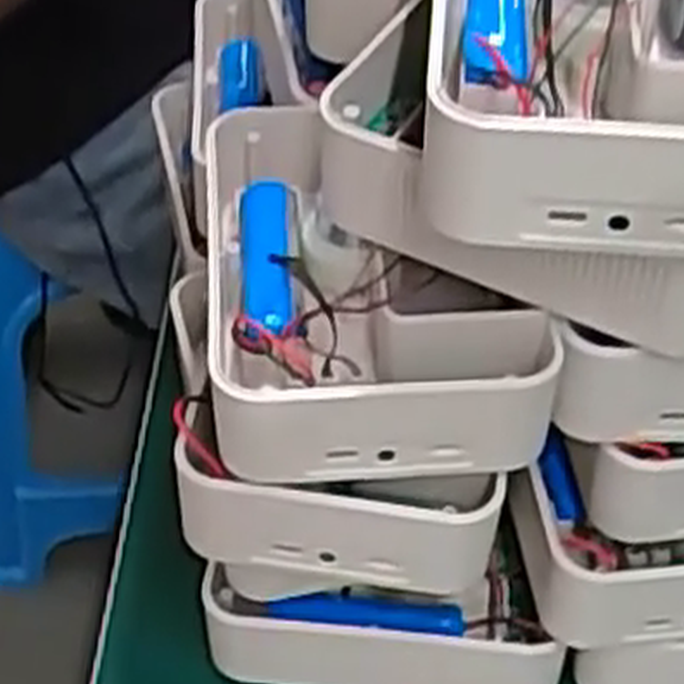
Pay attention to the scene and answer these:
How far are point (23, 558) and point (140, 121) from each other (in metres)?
0.562

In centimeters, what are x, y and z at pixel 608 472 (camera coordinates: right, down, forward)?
(8.1, 4.0, 41.5)

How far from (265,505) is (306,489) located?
1.5cm

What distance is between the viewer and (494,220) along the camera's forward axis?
0.332 metres

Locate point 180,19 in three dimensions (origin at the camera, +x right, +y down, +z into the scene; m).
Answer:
(-0.109, -0.218, 0.921)

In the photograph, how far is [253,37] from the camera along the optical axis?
579 millimetres

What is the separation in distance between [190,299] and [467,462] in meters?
0.160

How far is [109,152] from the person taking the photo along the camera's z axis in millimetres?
1030

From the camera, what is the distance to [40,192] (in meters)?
1.016

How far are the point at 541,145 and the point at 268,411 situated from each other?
0.358 ft

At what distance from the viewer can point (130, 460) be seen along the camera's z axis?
1.259 m

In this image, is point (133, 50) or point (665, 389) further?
point (133, 50)

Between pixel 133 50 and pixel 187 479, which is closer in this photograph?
pixel 187 479

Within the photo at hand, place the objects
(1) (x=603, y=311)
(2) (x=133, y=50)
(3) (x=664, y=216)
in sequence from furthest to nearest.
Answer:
1. (2) (x=133, y=50)
2. (1) (x=603, y=311)
3. (3) (x=664, y=216)

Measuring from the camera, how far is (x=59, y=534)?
133.6 centimetres

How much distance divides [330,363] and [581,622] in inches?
4.99

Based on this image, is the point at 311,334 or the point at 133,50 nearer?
the point at 311,334

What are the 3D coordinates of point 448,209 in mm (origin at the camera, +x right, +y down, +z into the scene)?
(26, -33, 337)

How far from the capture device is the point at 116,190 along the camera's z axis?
1.040 m

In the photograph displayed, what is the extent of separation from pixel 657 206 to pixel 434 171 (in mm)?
54

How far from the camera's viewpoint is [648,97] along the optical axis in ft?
1.131

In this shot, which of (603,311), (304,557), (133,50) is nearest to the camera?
(603,311)

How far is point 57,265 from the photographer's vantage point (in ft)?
3.512
